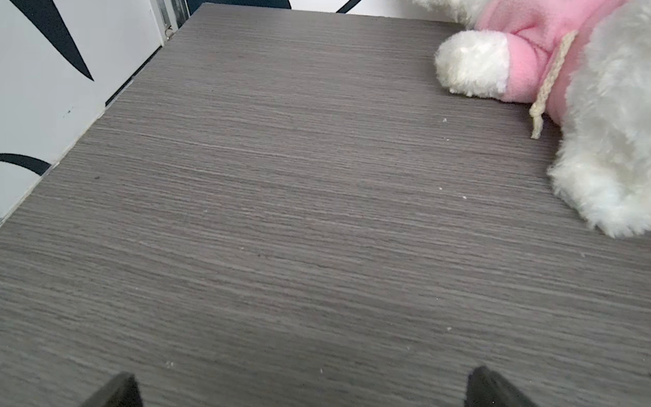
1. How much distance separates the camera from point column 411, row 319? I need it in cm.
18.2
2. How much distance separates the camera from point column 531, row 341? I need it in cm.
17.8
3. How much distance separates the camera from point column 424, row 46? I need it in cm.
36.2
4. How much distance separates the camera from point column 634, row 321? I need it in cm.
18.6
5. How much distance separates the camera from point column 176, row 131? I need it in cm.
27.7
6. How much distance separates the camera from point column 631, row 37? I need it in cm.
20.0
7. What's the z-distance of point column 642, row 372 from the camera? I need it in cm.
17.1
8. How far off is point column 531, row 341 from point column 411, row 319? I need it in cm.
5.6
